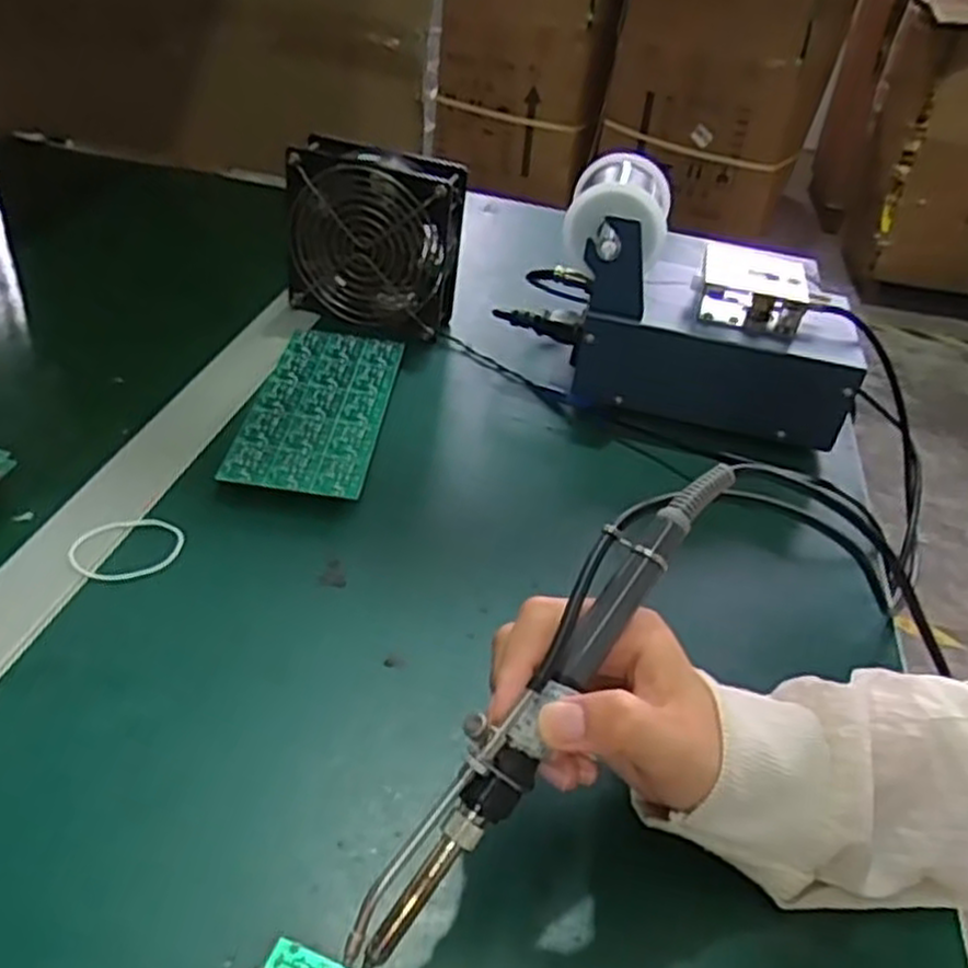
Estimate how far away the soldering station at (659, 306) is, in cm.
56.4
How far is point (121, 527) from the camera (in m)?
0.42
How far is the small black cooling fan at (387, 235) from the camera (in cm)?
60.9
